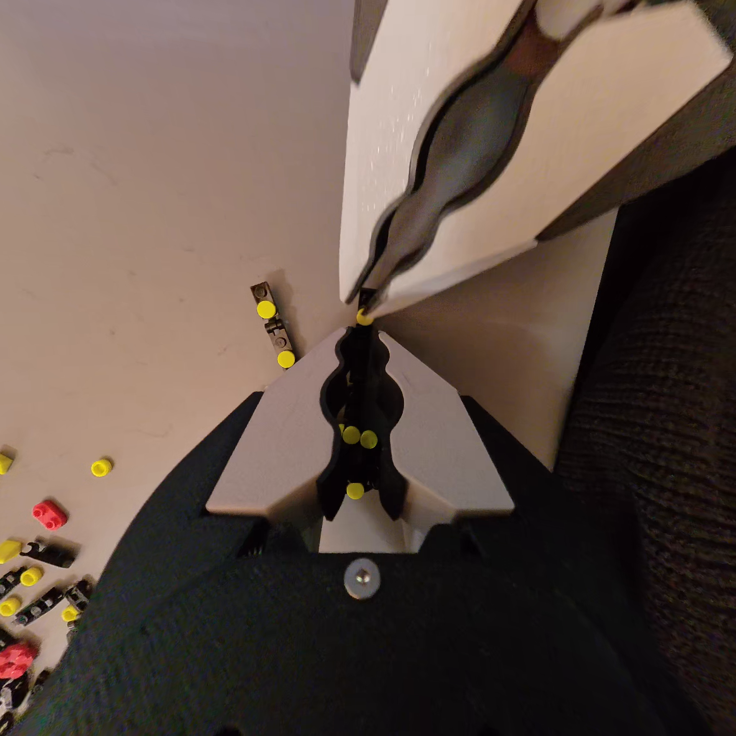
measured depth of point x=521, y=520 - 6.3 cm
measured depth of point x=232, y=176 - 14.6 cm
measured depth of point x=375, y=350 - 13.4 cm
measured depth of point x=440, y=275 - 9.7 cm
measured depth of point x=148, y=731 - 3.7 cm
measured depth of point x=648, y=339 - 12.7 cm
